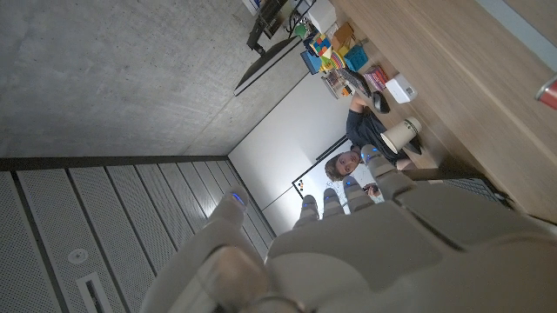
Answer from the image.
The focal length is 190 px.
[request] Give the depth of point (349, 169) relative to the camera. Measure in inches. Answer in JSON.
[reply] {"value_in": 61.7}
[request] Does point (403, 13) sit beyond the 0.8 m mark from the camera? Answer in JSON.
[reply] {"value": false}
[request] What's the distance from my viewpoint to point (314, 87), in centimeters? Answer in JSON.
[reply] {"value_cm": 230.1}
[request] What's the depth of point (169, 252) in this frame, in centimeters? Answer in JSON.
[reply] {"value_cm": 139.2}
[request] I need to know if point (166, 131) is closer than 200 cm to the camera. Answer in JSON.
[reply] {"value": true}
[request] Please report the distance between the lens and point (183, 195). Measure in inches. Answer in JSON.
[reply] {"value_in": 70.2}
